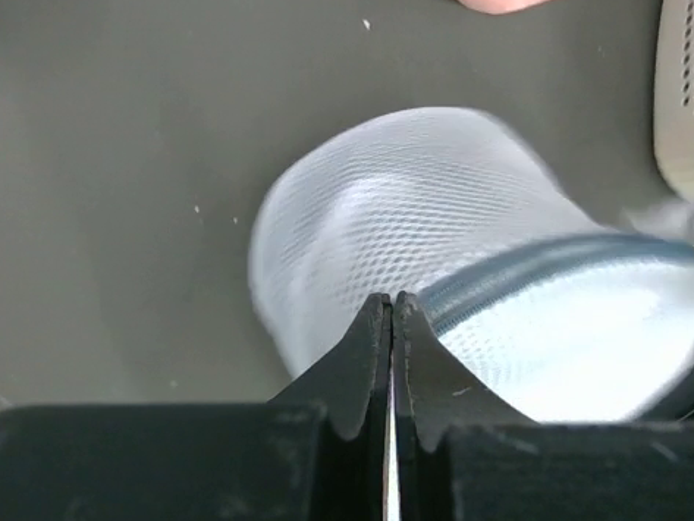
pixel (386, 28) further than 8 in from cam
Yes
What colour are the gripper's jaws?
Black
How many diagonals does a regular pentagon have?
Five diagonals
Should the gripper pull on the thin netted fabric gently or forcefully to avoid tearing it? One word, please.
Gently
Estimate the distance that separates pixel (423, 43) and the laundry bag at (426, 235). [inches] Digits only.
9.1
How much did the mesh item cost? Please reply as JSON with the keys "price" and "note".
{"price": null, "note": "The photo doesn't show what it cost, so I can't tell."}
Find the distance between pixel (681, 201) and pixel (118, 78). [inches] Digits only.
15.5
